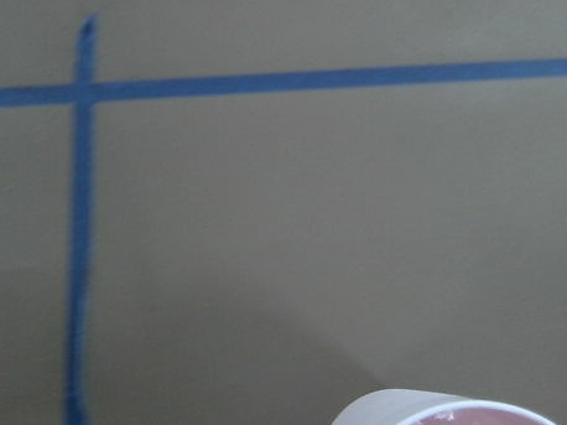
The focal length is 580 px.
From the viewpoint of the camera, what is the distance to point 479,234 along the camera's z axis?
27.0cm

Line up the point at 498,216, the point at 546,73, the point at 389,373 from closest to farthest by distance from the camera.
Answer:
the point at 389,373 → the point at 498,216 → the point at 546,73

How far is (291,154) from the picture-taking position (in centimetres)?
27.6

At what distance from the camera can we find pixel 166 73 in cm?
28.3

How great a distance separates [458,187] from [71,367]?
19.4cm

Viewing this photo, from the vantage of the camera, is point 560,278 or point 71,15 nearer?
point 560,278

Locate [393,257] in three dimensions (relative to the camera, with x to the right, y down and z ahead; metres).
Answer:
(0.051, 0.021, 0.266)

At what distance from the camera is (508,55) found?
11.65 inches

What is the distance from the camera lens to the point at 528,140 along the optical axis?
11.18 inches

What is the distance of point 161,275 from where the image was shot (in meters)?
0.258

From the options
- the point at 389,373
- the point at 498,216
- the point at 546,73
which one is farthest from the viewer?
the point at 546,73

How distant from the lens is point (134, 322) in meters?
0.252

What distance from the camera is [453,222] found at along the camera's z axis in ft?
0.889

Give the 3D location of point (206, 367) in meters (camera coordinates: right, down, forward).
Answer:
(-0.034, 0.067, 0.248)

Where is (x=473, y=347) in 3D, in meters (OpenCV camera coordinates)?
(0.085, 0.061, 0.256)

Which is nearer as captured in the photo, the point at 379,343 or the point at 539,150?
the point at 379,343

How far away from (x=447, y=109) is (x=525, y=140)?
4.1cm

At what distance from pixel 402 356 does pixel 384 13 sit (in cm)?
17.2

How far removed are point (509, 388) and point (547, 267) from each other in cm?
5.9

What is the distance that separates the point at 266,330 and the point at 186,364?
0.038 meters

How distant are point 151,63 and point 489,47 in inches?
6.72

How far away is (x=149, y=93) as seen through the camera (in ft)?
0.918
